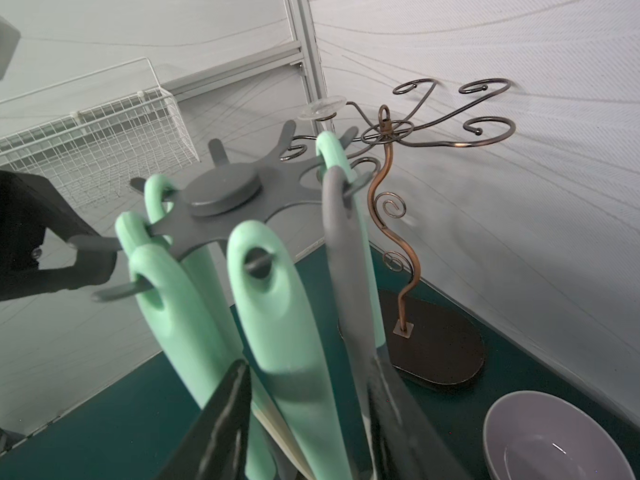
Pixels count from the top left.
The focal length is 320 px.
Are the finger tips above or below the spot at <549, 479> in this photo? Above
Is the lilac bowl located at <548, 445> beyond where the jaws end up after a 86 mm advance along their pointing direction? Yep
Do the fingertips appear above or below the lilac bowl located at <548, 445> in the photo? Above
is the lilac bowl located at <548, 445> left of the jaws Nope
